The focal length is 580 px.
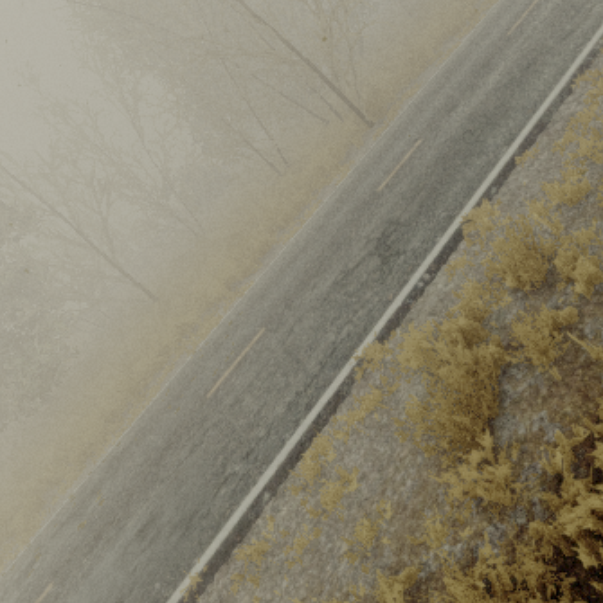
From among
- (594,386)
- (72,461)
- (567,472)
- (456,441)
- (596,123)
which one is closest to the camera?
(567,472)

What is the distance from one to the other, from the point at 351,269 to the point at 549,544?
6139mm

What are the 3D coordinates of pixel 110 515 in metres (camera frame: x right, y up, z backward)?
(-2.96, -3.35, -10.66)

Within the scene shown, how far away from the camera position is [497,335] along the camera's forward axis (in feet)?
18.1

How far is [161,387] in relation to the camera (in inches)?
600

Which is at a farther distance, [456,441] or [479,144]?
[479,144]

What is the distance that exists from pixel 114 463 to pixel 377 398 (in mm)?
7777

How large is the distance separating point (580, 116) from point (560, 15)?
178 inches

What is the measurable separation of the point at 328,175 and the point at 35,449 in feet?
41.4

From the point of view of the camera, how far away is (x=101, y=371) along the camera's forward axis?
70.0 feet

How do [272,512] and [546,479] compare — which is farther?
[272,512]

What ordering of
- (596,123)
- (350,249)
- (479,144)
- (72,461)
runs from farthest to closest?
(72,461) > (350,249) > (479,144) > (596,123)

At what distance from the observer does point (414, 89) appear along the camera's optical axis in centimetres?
1672

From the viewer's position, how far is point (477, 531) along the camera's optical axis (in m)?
4.60

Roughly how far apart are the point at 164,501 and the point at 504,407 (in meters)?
5.87

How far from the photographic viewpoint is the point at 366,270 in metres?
9.21

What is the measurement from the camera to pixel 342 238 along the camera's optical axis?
36.5 ft

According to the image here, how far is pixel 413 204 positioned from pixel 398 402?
163 inches

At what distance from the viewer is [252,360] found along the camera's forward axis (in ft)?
34.1

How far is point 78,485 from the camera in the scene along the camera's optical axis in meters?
14.9

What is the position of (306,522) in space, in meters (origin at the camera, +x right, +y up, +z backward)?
(0.12, -2.26, -6.53)

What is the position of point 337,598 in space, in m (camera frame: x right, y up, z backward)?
(0.37, -2.50, -5.43)

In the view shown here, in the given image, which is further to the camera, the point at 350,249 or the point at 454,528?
the point at 350,249
